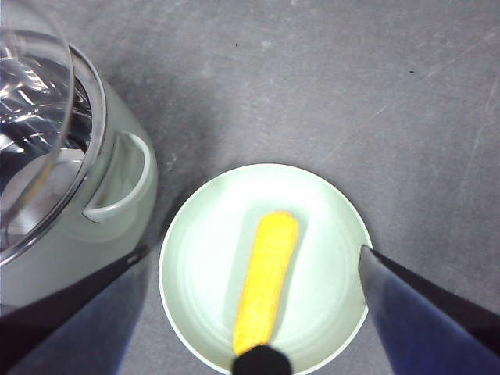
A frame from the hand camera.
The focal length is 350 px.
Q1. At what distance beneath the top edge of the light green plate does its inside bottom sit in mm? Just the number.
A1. 22

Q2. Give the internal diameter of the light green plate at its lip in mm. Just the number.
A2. 187

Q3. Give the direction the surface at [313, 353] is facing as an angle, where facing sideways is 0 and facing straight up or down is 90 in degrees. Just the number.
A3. 42

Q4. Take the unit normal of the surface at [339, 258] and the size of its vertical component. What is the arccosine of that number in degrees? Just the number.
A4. 10

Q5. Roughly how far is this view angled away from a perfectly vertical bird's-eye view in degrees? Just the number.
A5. 24

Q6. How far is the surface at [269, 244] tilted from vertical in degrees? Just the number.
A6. 87

